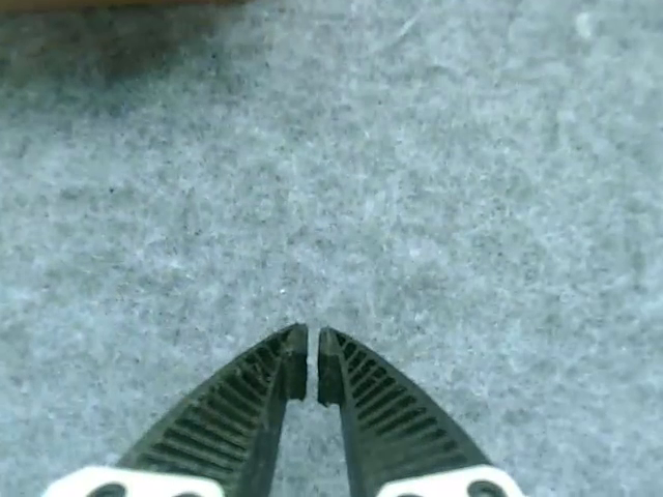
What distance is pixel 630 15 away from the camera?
14.8 centimetres

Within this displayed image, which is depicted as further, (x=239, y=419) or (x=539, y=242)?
(x=539, y=242)

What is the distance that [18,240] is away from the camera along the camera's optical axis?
0.156 m

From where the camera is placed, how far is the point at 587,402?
0.131 metres

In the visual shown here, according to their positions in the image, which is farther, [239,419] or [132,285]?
[132,285]

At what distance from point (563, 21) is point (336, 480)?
0.158m

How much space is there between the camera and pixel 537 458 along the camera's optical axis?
13.0 centimetres

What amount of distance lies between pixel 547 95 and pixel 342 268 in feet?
0.275

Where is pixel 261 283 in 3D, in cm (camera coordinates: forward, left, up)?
(14.6, 2.6, -1.1)

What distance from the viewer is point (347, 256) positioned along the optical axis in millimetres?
144

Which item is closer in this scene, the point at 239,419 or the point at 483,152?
the point at 239,419

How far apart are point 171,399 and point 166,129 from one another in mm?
87

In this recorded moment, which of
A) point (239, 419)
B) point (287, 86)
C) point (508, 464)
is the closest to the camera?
point (239, 419)

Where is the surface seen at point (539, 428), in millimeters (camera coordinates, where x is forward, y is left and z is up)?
(132, -55, -50)

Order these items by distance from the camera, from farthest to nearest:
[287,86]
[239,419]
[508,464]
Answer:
[287,86] > [508,464] > [239,419]

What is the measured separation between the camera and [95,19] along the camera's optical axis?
0.548 feet

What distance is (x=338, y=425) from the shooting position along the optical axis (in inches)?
5.37

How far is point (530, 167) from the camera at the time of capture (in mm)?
143

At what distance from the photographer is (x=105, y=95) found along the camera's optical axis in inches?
6.37

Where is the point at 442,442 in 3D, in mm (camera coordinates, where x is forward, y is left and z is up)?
(85, -18, -35)

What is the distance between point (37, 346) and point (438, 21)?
0.167 meters

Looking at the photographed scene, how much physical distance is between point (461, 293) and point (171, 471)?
0.302 feet
